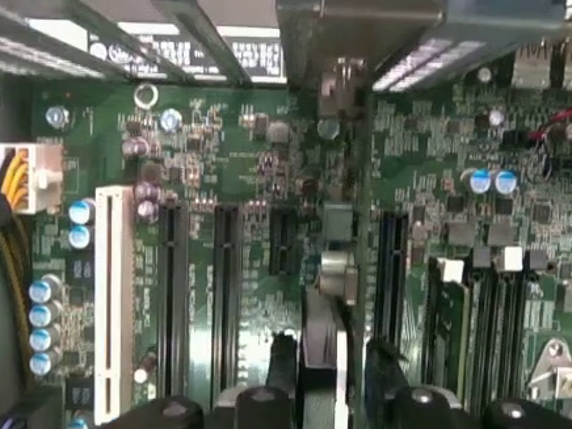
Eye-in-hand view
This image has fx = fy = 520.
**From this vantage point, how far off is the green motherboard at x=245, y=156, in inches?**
approx. 7.6 in

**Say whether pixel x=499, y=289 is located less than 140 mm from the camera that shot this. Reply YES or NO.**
NO

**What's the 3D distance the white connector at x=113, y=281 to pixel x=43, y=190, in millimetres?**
approx. 40 mm

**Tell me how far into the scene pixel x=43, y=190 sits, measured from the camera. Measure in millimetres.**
approx. 180 mm

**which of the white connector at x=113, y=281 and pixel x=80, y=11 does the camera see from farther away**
the white connector at x=113, y=281

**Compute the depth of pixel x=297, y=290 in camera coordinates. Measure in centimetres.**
approx. 19.9 cm

